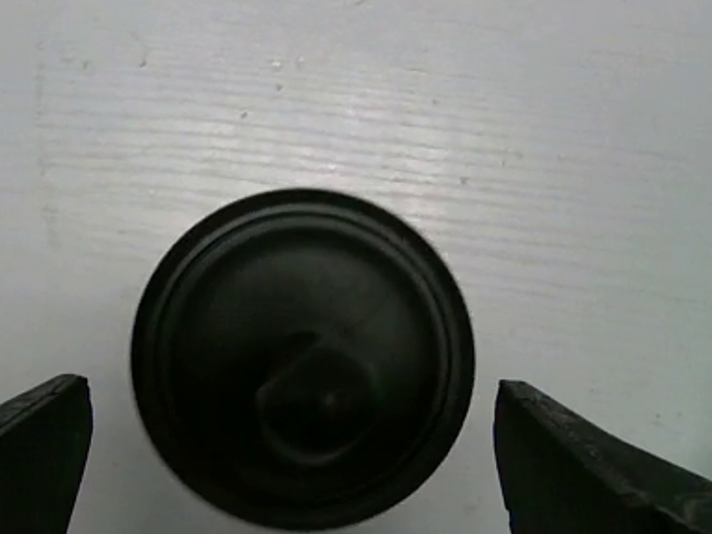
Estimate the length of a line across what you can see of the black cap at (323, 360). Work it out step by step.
Actual size ≈ 6.0 cm
Edge pixels: (132, 360), (473, 360)
Size in the image = 473 − 132 = 341 px
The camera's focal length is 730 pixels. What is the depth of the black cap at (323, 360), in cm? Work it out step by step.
Distance = focal length × actual size / size in the image = 730 × 6.0 / 341 = 12.8 cm
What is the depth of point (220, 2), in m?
0.231
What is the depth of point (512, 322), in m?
0.241
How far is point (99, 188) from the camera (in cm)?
23.2
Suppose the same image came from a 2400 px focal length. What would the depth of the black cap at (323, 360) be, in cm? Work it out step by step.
Distance = focal length × actual size / size in the image = 2400 × 6.0 / 341 = 42.2 cm
